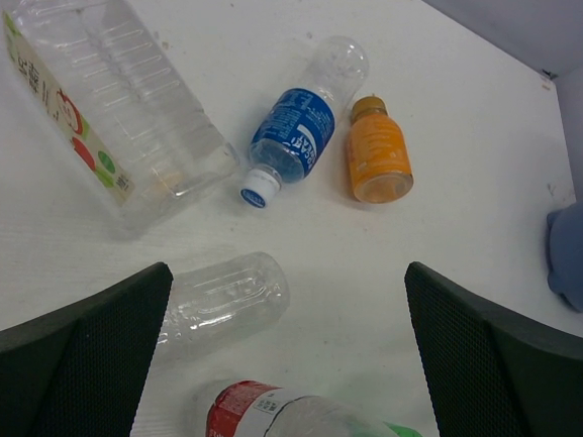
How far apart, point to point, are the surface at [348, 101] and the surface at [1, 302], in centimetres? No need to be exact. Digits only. 34
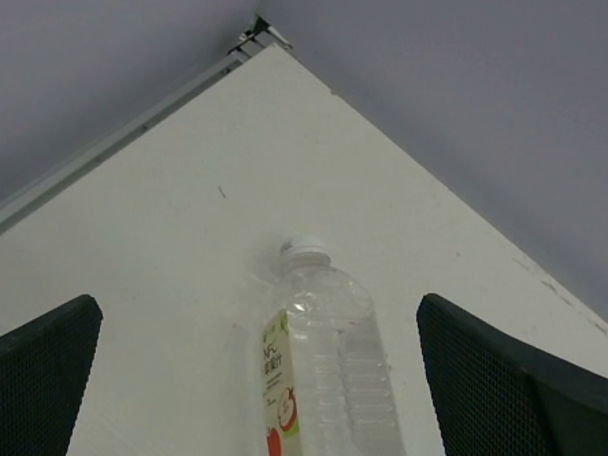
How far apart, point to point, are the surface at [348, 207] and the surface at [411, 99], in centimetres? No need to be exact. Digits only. 16
